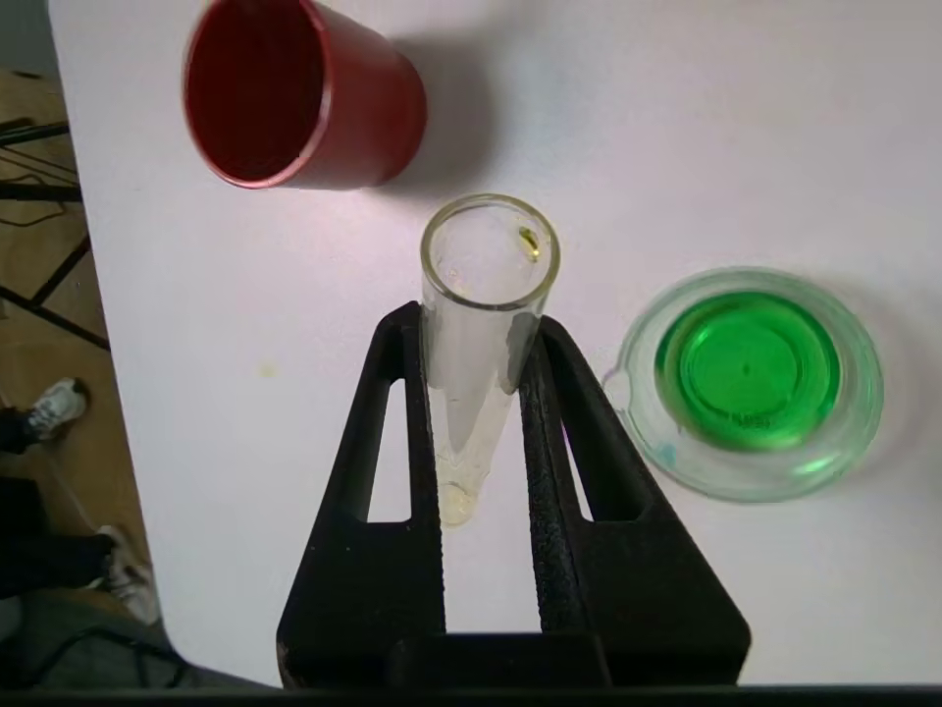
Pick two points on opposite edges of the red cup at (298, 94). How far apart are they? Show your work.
True size: about 11.1 cm
Edges: (183, 94), (424, 94)
Apparent size = 424 - 183 = 241 px
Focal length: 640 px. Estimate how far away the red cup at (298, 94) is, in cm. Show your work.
Distance = focal length * true size / apparent size = 640 * 11.1 / 241 = 29.5 cm
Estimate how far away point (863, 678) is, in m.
0.265
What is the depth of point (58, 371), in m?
1.837
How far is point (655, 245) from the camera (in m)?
0.280
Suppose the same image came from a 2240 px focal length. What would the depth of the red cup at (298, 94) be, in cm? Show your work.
Distance = focal length * true size / apparent size = 2240 * 11.1 / 241 = 103.2 cm
